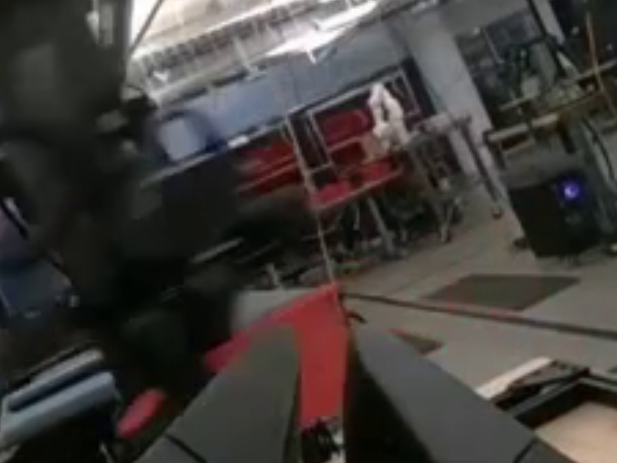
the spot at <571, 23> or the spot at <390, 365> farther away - the spot at <571, 23>
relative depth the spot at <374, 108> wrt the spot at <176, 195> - 5.15 metres
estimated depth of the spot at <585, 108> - 5.20 metres
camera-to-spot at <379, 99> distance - 5.54 metres
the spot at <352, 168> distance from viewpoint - 5.54 metres
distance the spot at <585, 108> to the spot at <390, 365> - 5.38 metres
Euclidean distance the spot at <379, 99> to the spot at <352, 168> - 0.46 metres
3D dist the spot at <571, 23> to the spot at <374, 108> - 1.26 metres
